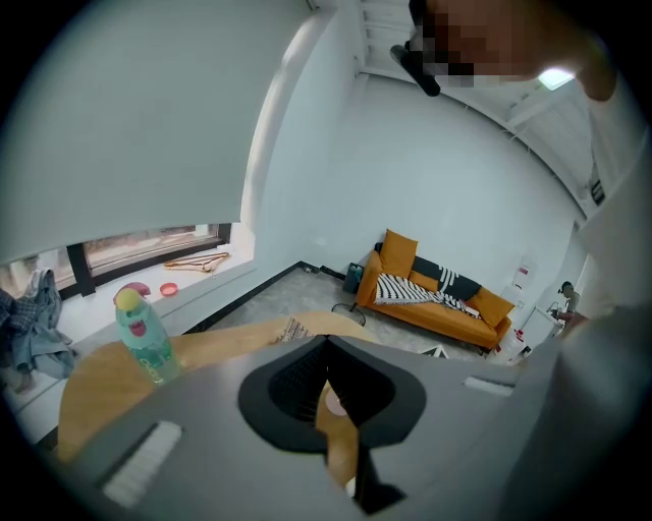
The surface at column 284, row 248 appears at a camera distance of 1.46 m.
The estimated depth of the orange sofa seen at column 432, row 316 from the camera is 1.16 m.
From where the picture was taken, the surface at column 192, row 292 is about 0.62 m away.
The distance of the orange sofa seen at column 432, row 316 from the surface at column 205, row 295 is about 1.71 m.
Looking at the surface at column 205, row 295 and the surface at column 301, row 274, what sits nearer the lens is the surface at column 205, row 295.
By my estimate, the surface at column 362, row 252 is 1.89 m from the camera.
